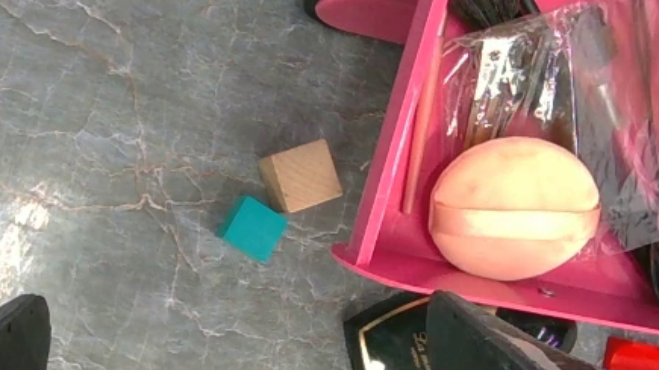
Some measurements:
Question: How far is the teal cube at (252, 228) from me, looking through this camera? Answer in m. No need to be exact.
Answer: 0.32 meters.

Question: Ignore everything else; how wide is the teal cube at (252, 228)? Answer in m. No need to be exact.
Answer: 0.03 meters.

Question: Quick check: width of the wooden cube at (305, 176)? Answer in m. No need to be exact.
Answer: 0.03 meters.

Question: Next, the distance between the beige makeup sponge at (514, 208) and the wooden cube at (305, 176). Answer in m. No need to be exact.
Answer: 0.12 meters.

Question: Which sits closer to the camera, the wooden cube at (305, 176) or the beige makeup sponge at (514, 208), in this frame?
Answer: The beige makeup sponge.

